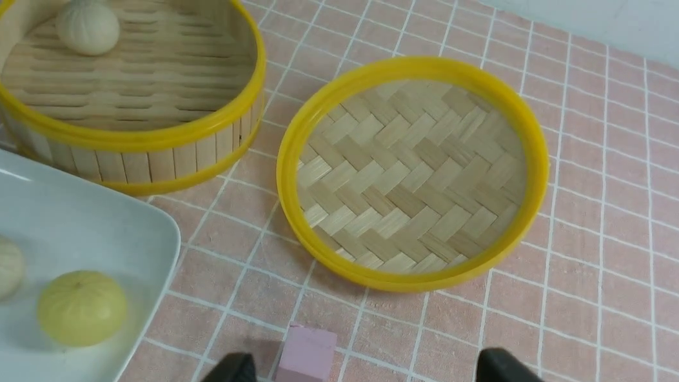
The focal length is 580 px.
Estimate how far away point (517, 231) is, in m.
0.454
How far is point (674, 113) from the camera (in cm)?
66.8
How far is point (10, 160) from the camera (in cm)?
46.1
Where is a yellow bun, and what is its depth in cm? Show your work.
Pixel: (81, 308)
Edges: (82, 270), (82, 346)
Span in the image = 346 - 270 = 76 px
Physical span ~ 5.1 cm
Depth = focal length * physical span / span in the image = 580 * 5.1 / 76 = 38.9 cm
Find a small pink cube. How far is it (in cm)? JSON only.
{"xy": [306, 359], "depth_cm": 39.2}
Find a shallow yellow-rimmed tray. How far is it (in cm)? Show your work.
Pixel: (412, 171)
Edges: (277, 178), (549, 169)
Span in the image = sqrt((549 - 277)**2 + (178 - 169)**2) = 272 px
Physical span ~ 22.5 cm
Depth = focal length * physical span / span in the image = 580 * 22.5 / 272 = 48.0 cm
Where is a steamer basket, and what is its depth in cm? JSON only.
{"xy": [128, 139], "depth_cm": 43.6}
